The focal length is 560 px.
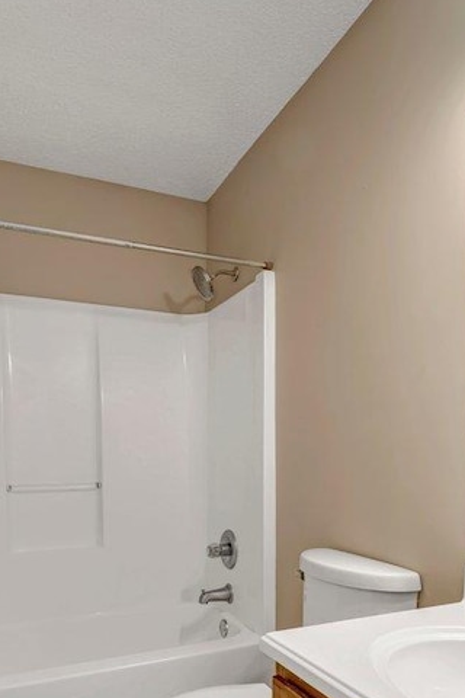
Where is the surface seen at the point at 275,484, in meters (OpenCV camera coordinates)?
(0.17, 0.54, 2.12)

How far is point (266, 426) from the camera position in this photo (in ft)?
7.17

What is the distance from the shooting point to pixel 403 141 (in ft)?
5.36

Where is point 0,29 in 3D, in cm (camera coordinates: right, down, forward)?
(-70, -93, 200)

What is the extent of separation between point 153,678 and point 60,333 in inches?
62.7

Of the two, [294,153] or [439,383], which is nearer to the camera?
[439,383]

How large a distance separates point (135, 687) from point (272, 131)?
2136mm

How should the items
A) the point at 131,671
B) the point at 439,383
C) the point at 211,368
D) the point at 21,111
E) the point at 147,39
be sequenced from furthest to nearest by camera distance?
the point at 211,368, the point at 21,111, the point at 147,39, the point at 131,671, the point at 439,383

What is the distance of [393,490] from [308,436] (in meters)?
0.48

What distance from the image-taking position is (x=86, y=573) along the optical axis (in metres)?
2.48

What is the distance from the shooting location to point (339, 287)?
6.09ft

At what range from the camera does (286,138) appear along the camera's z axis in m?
2.29

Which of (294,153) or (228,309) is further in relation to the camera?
(228,309)

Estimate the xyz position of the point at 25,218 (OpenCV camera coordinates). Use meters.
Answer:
(-0.92, -0.54, 2.73)

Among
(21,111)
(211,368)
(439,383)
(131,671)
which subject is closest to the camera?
(439,383)

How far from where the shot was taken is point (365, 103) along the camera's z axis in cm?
183

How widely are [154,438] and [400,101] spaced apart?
175cm

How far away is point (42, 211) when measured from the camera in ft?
9.11

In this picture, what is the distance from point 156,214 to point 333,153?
1250 mm

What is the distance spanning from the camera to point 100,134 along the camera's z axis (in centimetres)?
253

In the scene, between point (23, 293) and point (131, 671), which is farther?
point (23, 293)

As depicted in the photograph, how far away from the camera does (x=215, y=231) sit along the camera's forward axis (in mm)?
2994

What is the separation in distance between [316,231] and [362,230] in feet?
0.91
